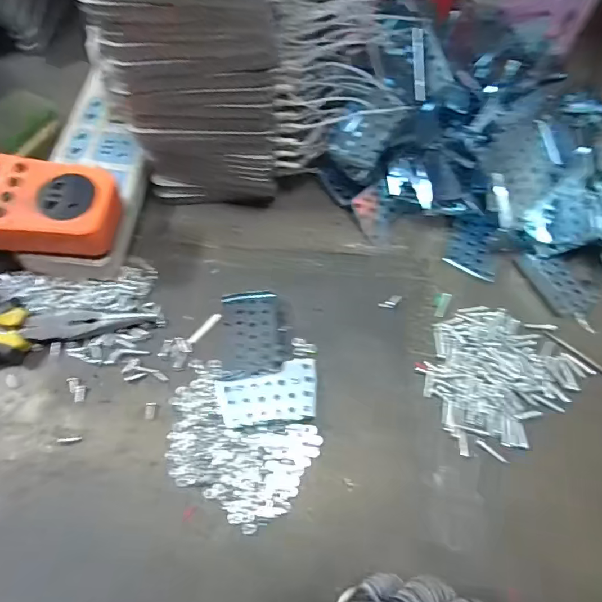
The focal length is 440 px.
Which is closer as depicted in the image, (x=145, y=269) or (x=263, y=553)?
(x=263, y=553)

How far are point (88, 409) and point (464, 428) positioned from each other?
274 millimetres

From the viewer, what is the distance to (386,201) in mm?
401

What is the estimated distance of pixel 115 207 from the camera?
338 mm

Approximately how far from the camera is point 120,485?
30.2cm

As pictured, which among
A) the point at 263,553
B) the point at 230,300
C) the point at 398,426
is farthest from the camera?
the point at 230,300

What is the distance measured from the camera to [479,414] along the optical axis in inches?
12.74

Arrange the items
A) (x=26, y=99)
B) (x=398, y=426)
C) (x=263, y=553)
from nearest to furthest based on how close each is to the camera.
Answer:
(x=263, y=553)
(x=398, y=426)
(x=26, y=99)

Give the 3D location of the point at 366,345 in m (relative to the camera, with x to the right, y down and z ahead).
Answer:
(0.052, 0.035, 0.349)

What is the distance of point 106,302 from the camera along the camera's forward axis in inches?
13.86

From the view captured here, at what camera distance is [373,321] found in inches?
14.03

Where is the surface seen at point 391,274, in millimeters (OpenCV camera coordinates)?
(77, -22, 375)

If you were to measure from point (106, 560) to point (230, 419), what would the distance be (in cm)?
11.5

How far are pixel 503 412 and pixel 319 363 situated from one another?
5.43 inches

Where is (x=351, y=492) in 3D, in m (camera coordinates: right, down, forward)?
(0.035, 0.131, 0.304)

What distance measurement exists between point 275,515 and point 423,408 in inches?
5.07

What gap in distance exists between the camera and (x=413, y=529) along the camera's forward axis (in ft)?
0.97

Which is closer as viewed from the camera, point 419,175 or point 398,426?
point 398,426

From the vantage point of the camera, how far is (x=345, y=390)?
1.085 feet

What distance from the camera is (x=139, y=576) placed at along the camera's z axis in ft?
0.92

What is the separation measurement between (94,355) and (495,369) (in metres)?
0.30

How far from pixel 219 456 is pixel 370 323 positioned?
0.15 m

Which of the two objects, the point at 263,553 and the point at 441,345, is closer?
the point at 263,553
